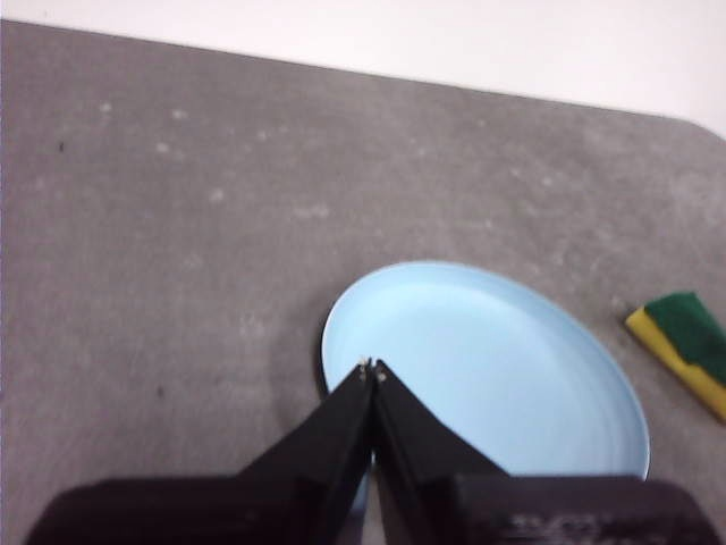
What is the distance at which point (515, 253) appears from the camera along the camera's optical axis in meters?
0.479

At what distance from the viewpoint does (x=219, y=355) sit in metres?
0.305

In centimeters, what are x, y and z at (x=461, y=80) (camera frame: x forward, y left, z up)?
(81.8, -14.1, 30.6)

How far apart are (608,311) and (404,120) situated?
352mm

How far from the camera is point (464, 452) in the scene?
86 mm

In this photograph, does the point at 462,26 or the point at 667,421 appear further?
the point at 462,26

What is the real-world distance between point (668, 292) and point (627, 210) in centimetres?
15.6

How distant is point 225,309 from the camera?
1.096 feet

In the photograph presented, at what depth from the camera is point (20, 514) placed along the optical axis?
8.48 inches

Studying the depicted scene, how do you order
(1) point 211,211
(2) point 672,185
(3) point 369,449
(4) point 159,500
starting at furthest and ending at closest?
(2) point 672,185 → (1) point 211,211 → (3) point 369,449 → (4) point 159,500

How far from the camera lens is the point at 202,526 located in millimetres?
52

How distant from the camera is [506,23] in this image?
776mm

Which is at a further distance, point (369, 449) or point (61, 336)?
point (61, 336)

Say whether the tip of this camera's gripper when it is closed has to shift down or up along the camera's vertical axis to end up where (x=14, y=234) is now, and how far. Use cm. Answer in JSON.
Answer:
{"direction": "up", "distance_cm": 5.2}

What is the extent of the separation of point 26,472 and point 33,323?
0.308 ft

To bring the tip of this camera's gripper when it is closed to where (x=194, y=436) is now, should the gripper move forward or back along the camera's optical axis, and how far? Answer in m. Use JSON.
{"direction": "forward", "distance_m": 0.129}

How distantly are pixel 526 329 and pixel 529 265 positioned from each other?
4.20 inches

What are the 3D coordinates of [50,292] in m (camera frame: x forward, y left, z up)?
(0.309, 0.192, -0.011)

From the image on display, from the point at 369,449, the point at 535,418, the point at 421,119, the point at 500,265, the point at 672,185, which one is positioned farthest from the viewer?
the point at 672,185

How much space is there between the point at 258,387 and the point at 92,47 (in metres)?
0.510

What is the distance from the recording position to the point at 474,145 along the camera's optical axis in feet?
2.141

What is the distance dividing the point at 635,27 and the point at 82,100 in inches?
32.52

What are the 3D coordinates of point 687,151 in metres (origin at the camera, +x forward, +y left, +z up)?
(0.866, -0.529, 0.204)

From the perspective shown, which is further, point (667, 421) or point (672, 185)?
point (672, 185)

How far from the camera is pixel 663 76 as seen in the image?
0.930m

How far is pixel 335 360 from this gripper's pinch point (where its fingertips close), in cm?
17.5

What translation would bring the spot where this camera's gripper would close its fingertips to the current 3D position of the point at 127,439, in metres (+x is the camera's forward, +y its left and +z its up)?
(0.120, 0.119, -0.054)
